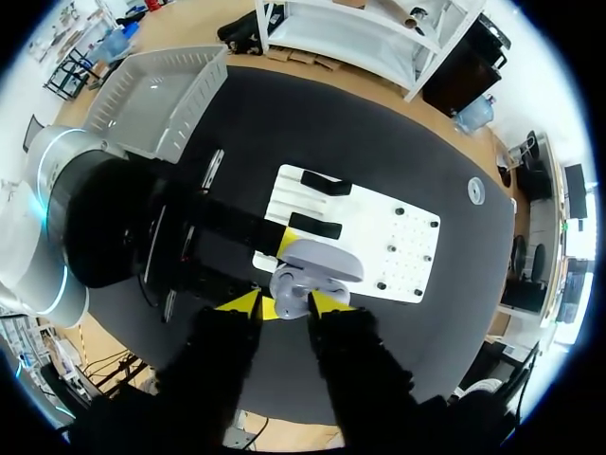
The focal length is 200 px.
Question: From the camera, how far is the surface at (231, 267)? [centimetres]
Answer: 28.5 cm

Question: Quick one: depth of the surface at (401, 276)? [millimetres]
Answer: 283 mm

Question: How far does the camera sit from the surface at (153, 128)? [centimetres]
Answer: 30.9 cm

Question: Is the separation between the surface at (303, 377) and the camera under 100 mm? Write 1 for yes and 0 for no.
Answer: 0

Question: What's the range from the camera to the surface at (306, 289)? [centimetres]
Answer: 11.7 cm

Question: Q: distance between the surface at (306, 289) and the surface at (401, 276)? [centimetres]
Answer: 24.2 cm

